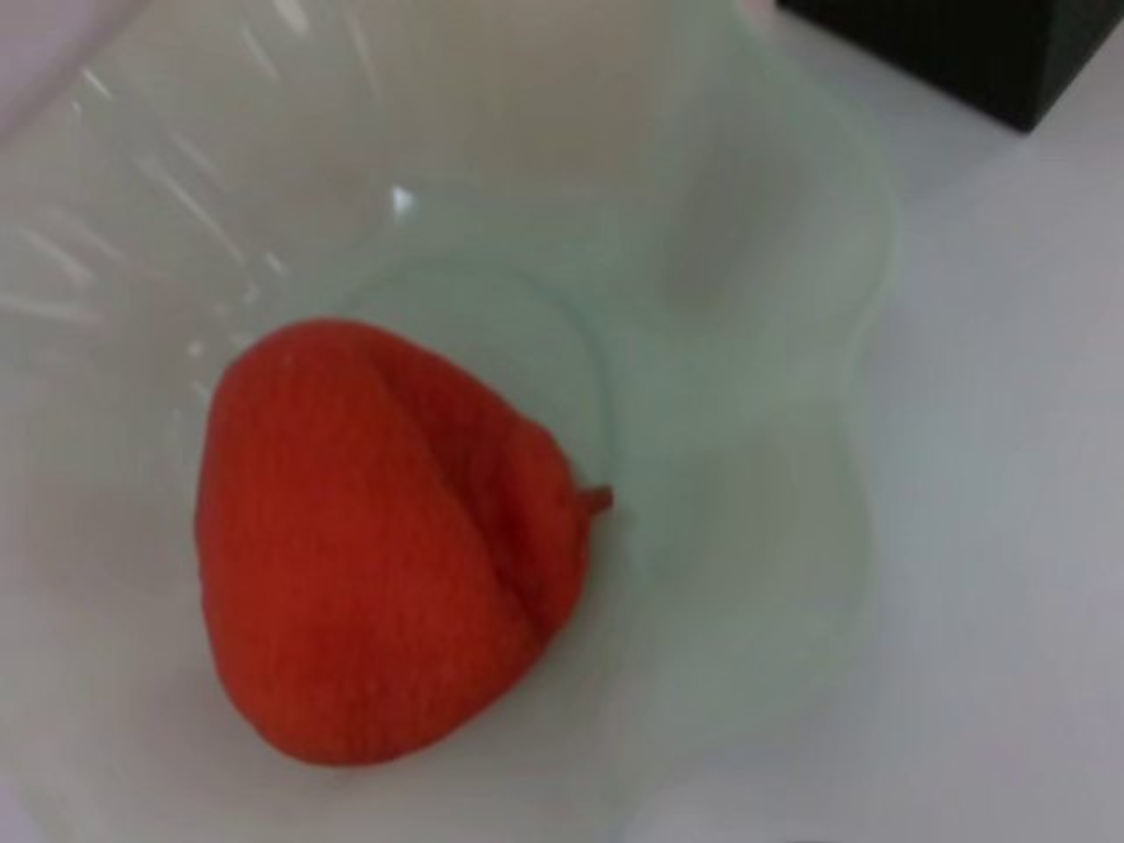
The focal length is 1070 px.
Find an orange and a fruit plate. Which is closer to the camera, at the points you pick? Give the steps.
Orange: at (378, 534), depth ≈ 18.9 cm
Fruit plate: at (775, 334), depth ≈ 21.1 cm
Comparison: 18.9 < 21.1
Closer to the camera: orange
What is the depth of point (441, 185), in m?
0.275
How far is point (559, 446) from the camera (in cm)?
23.8
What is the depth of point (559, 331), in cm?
25.9
